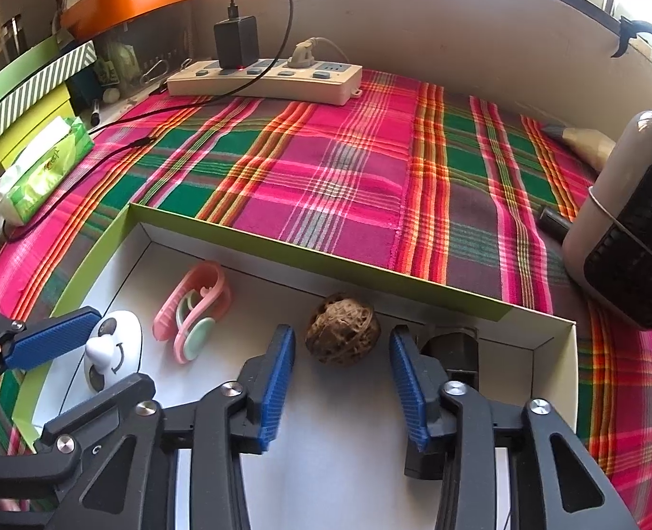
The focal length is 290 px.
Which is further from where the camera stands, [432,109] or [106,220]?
[432,109]

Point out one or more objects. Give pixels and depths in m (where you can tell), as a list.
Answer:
- power strip [269, 79]: 0.263 m
- box floor [341, 439]: 0.107 m
- black charger [236, 40]: 0.251 m
- brown wrinkled walnut-like ball [341, 328]: 0.108 m
- small heater [650, 225]
- tissue pack [42, 168]

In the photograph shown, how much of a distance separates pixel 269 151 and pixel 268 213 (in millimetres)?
69

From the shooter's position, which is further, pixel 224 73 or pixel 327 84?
pixel 224 73

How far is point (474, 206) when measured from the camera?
7.25 inches

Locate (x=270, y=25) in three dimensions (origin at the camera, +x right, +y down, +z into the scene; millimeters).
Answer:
(-94, -382, 346)

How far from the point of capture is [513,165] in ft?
0.73

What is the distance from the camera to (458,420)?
0.208 ft

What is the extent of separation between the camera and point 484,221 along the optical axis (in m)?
0.18

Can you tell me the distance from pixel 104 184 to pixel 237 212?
15.6 cm

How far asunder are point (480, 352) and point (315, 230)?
112 millimetres

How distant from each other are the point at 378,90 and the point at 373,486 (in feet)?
1.18

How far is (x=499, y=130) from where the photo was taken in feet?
0.85

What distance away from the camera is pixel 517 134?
26.0 centimetres

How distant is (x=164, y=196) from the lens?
7.46 inches

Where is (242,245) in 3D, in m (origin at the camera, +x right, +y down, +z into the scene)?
(-0.038, -0.009, 0.130)

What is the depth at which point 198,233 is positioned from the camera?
5.34 inches

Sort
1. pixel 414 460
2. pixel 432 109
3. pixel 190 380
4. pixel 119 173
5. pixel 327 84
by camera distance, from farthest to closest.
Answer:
pixel 432 109 > pixel 327 84 > pixel 119 173 > pixel 190 380 > pixel 414 460
